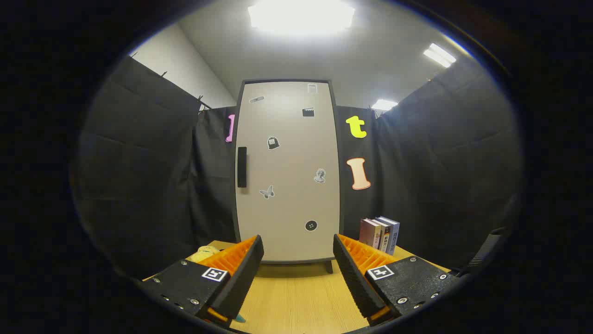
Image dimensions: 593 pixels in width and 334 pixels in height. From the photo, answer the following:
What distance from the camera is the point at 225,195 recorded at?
1.008 meters

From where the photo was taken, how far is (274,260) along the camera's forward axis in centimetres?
36.7

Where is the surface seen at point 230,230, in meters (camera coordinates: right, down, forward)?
(-0.521, 0.489, 0.974)

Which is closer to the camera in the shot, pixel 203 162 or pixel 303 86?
pixel 303 86

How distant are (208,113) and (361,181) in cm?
141.5

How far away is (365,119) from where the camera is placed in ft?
3.687

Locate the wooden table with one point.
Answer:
[296,292]

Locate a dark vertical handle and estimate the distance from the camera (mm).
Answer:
[242, 167], 392 mm

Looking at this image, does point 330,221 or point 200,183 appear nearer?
point 330,221

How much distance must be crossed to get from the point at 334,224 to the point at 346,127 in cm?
94.4

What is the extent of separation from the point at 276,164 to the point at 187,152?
106.6cm

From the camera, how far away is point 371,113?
113.4 cm

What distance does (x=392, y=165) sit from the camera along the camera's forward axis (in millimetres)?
948

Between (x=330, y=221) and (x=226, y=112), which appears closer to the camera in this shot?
(x=330, y=221)

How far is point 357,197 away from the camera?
103.4cm

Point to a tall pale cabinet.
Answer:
[288, 171]

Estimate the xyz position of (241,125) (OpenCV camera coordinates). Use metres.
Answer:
(-0.181, -0.168, 0.423)

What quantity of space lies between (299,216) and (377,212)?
0.888 m

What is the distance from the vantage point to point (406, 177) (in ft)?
2.644

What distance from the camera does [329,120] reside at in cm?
44.7
